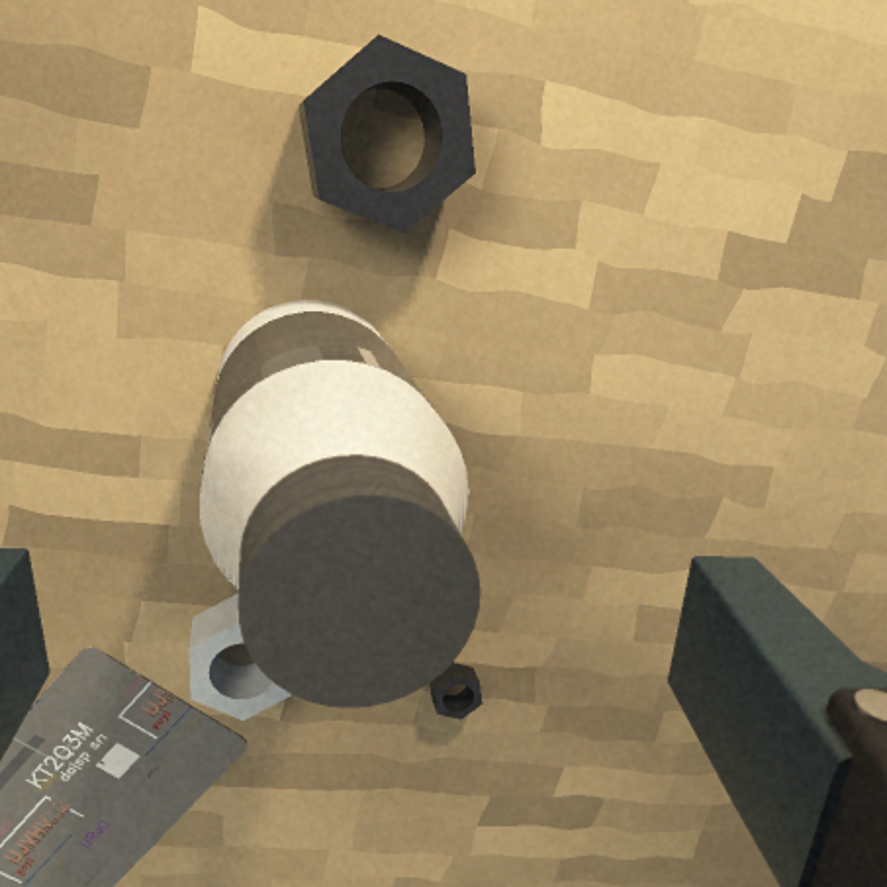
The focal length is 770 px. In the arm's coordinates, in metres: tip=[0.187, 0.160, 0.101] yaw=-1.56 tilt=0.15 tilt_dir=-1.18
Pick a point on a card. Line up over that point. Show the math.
Card: pixel (89, 782)
Where the gripper would land: (339, 540)
Gap right in the picture ~ -0.063 m
Gap up in the picture ~ -0.098 m
Picture right, in the arm's axes = (cos(yaw), sin(yaw)) = (cos(-1.56), sin(-1.56)) = (0.011, -1.000)
Picture up, in the arm's axes = (-sin(yaw), cos(yaw)) = (1.000, 0.011)
Move = gap right * picture right + gap up * picture up = -0.063 * (0.011, -1.000) + (-0.098) * (1.000, 0.011) = (-0.099, 0.062) m
Goal = tip + move = (0.187, 0.160) + (-0.099, 0.062) = (0.088, 0.222) m
Distance to move = sqrt((-0.099)**2 + 0.062**2) = 0.117 m
Lined up already (within 0.02 m)? 0.117 >= 0.02, so no
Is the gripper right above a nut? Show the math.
Nut: pixel (224, 676)
Where the gripper would land: (339, 540)
Gap right in the picture ~ -0.025 m
Gap up in the picture ~ -0.064 m
Picture right, in the arm's axes = (cos(yaw), sin(yaw)) = (cos(-1.56), sin(-1.56)) = (0.011, -1.000)
Picture up, in the arm's axes = (-sin(yaw), cos(yaw)) = (1.000, 0.011)
Move = gap right * picture right + gap up * picture up = -0.025 * (0.011, -1.000) + (-0.064) * (1.000, 0.011) = (-0.064, 0.024) m
Goal = tip + move = (0.187, 0.160) + (-0.064, 0.024) = (0.123, 0.184) m
Distance to move = sqrt((-0.064)**2 + 0.024**2) = 0.068 m
Lined up (within 0.02 m)? 0.068 >= 0.02, so no
